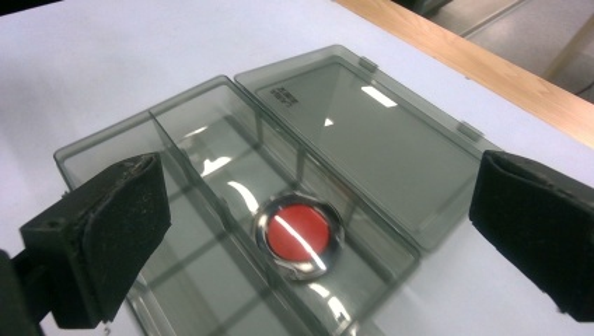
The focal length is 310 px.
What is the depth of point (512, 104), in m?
0.294
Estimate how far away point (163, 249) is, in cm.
19.9
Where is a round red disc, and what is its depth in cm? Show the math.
Location: (297, 234)
Edge pixels: (268, 233), (329, 233)
Apparent size = 329 - 268 = 61 px
True size ~ 4.1 cm
Distance = focal length * true size / apparent size = 310 * 4.1 / 61 = 20.8 cm
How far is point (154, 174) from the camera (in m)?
0.076
